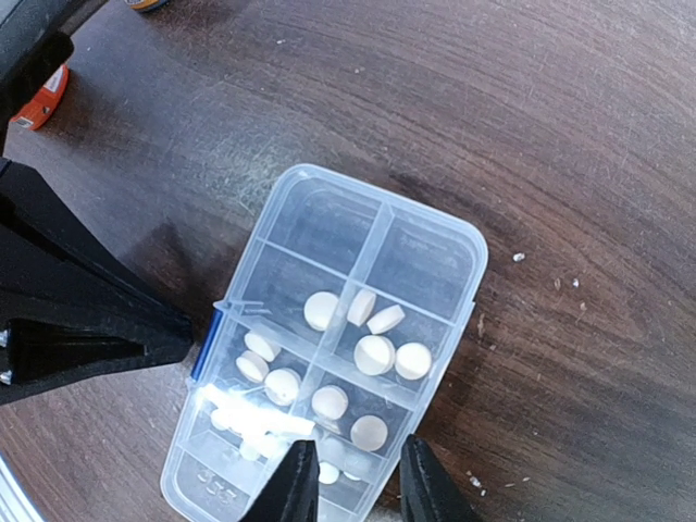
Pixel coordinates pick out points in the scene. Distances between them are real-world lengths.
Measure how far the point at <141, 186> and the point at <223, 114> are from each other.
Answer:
49 mm.
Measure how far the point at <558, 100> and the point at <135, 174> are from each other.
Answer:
180 mm.
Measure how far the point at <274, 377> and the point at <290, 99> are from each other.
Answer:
103 mm.
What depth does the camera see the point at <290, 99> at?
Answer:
135 mm.
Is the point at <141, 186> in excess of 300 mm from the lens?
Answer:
No.
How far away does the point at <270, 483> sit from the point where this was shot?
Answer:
69 mm.
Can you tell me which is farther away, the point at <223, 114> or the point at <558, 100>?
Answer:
The point at <223, 114>.
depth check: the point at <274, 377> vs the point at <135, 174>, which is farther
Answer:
The point at <135, 174>.
